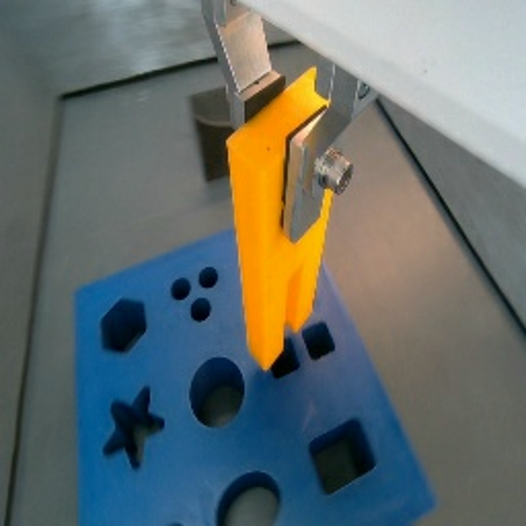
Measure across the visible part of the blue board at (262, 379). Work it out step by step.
Actual size ≈ 24.2 cm
Endpoints: (77, 379), (377, 379)
Apparent size = 377 - 77 = 300 px
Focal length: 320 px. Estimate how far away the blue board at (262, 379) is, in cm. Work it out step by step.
Distance from the camera = focal length * actual size / apparent size = 320 * 24.2 / 300 = 25.8 cm
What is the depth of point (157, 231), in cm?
39.8
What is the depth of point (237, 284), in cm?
29.8
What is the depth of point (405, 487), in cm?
21.8
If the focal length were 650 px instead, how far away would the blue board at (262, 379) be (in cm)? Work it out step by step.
Distance from the camera = focal length * actual size / apparent size = 650 * 24.2 / 300 = 52.4 cm
